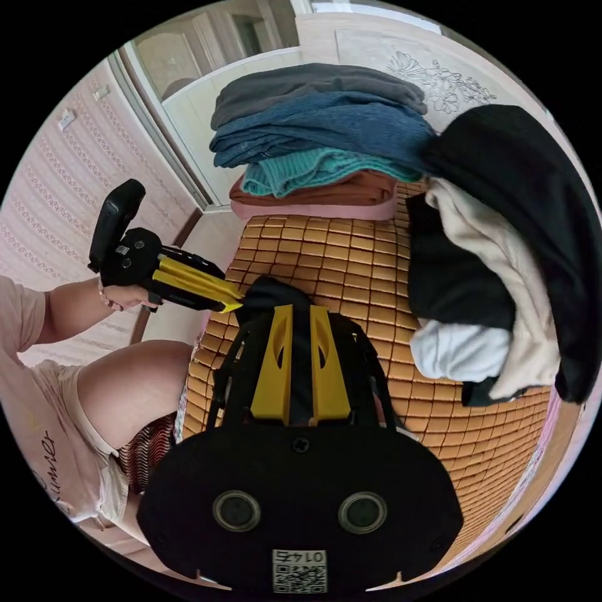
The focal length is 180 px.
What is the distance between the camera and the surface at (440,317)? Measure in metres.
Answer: 0.108 m
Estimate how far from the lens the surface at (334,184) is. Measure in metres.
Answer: 0.169 m
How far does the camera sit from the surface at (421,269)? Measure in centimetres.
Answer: 11.9 cm
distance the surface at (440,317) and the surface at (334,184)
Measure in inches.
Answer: 6.8 in
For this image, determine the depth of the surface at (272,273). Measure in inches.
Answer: 9.1 in
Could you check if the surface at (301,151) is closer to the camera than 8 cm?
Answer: no
